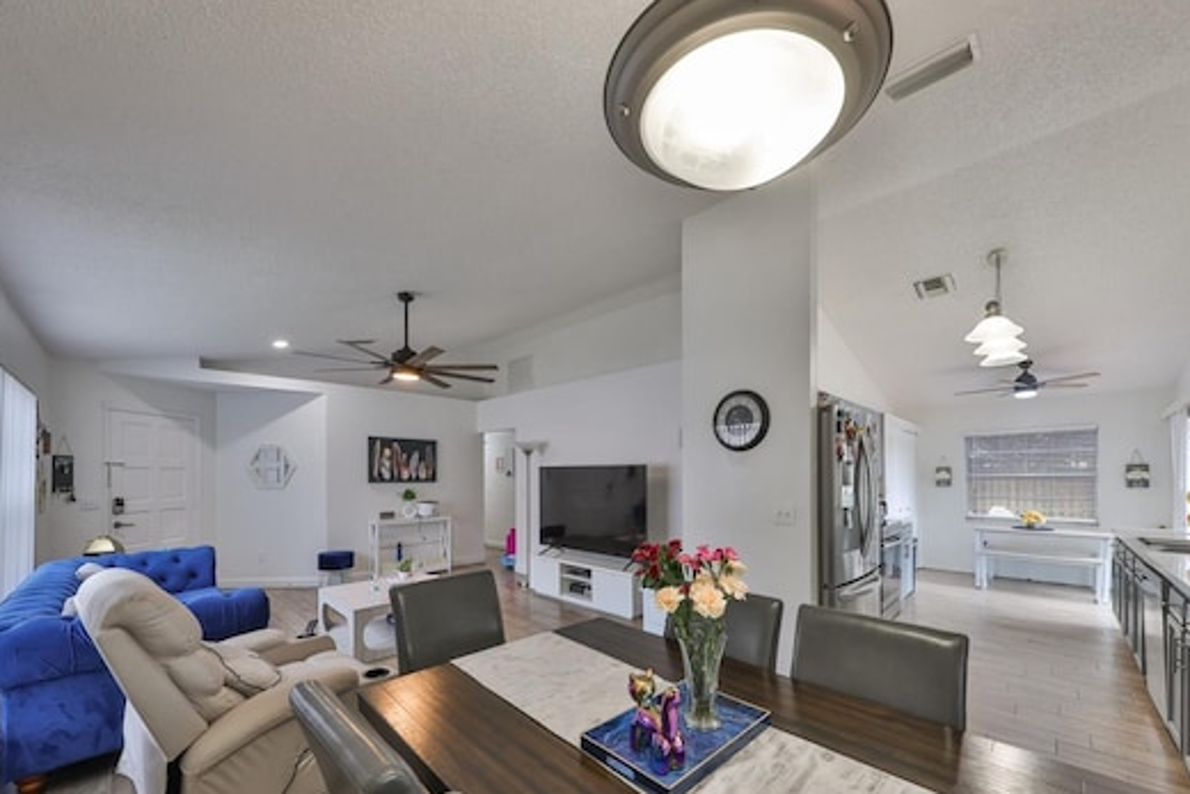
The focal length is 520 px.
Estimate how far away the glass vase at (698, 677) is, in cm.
128.8
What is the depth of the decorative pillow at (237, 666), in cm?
209.9
